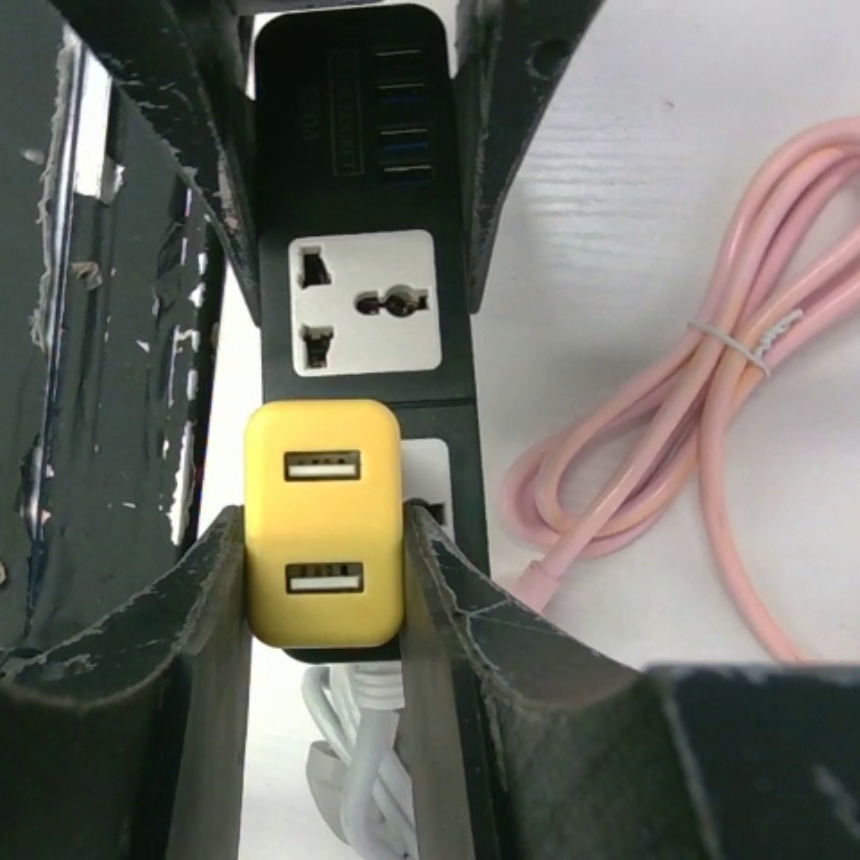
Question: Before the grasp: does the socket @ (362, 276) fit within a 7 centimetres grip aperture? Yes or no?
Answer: Yes

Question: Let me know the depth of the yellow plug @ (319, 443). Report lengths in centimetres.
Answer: It's 13 centimetres away.

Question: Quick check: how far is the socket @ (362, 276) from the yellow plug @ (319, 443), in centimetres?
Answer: Looks like 7 centimetres.

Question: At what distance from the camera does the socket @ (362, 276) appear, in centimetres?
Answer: That's 18 centimetres.

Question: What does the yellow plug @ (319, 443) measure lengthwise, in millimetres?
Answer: 40 millimetres end to end.

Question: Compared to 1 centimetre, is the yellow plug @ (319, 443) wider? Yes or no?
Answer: Yes

